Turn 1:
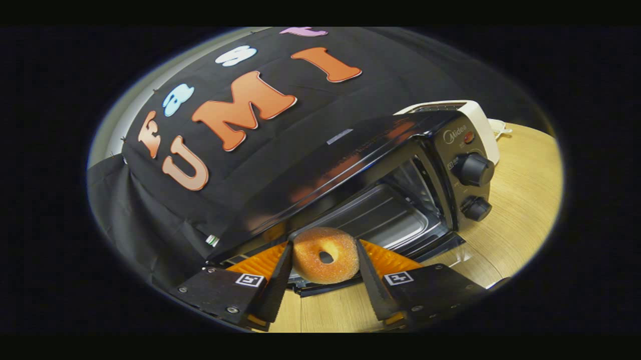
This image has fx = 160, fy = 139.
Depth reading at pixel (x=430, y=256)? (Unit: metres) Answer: 0.160 metres
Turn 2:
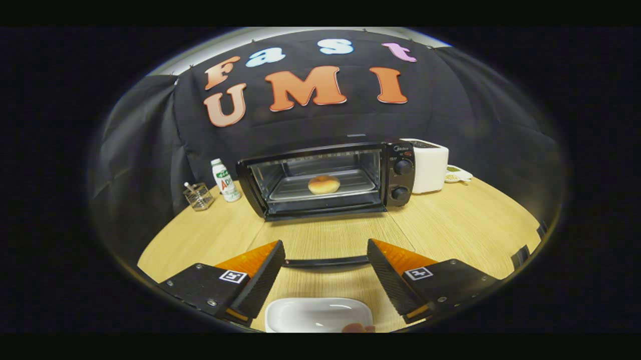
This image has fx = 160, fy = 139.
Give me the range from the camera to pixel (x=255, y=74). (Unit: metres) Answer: 0.574 metres
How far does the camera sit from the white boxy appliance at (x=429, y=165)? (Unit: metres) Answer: 0.358 metres
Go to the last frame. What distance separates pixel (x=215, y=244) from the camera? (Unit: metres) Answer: 0.321 metres
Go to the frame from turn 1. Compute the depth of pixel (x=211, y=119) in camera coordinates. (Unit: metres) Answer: 0.503 metres
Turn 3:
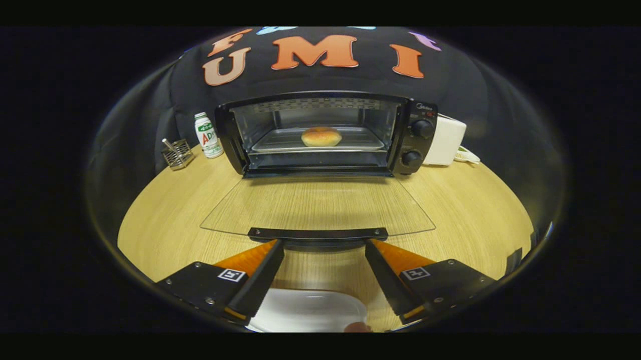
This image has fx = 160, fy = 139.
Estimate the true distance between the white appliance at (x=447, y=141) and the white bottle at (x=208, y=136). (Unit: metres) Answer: 0.649 metres
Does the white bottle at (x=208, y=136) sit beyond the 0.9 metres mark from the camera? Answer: no
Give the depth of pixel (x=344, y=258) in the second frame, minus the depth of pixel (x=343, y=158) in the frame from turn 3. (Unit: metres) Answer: -0.065 metres
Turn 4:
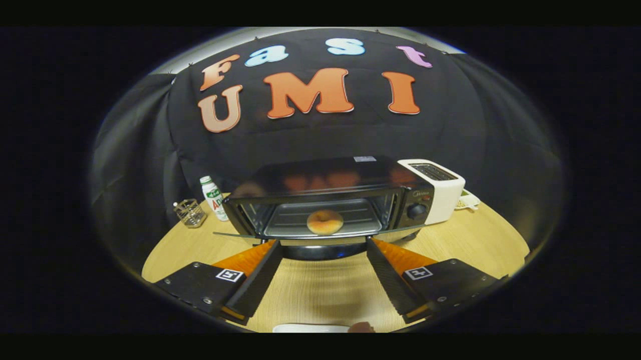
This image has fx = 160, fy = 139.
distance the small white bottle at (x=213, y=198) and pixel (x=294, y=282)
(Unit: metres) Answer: 0.375 metres
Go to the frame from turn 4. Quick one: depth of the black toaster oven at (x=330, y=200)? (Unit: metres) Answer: 0.242 metres
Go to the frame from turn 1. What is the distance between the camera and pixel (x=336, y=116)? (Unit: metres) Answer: 0.550 metres
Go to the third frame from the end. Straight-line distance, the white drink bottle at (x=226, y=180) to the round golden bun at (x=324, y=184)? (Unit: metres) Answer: 0.359 metres
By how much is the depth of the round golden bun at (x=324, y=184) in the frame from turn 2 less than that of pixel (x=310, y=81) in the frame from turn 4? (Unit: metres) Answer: 0.180 metres
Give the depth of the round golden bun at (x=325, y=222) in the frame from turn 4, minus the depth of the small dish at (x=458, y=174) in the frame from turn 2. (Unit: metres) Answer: -0.132 metres
